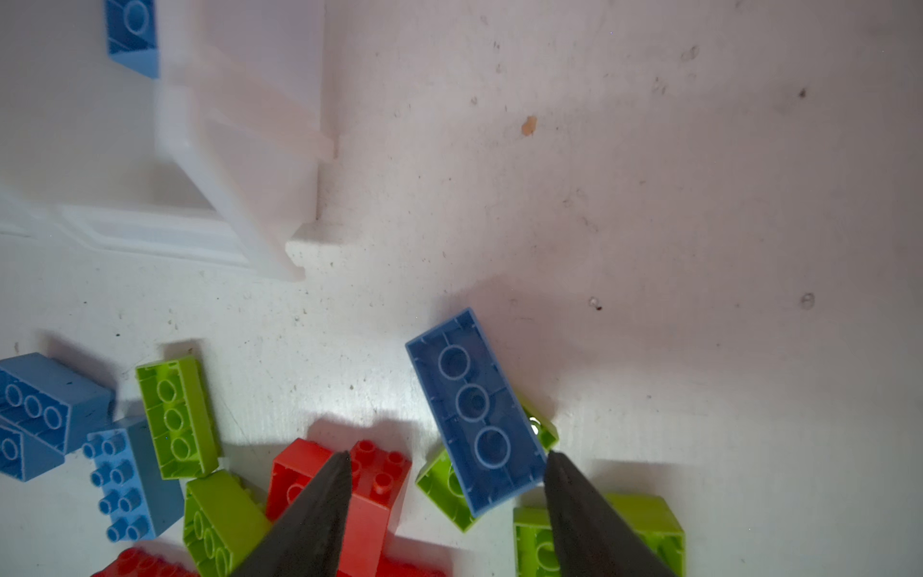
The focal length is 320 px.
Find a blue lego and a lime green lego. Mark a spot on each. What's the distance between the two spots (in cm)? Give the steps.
Blue lego: pixel (495, 449), depth ≈ 12.1 cm
Lime green lego: pixel (174, 397), depth ≈ 18.2 cm
Gap in the image plane ≈ 17.1 cm
Depth gap = 18.2 - 12.1 = 6.1 cm
Straight-line distance = sqrt(gap in the image plane^2 + depth gap^2) = sqrt(17.1^2 + 6.1^2) = 18.2 cm
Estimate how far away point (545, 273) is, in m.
0.145
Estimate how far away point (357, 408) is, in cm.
17.2
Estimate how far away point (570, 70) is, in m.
0.135
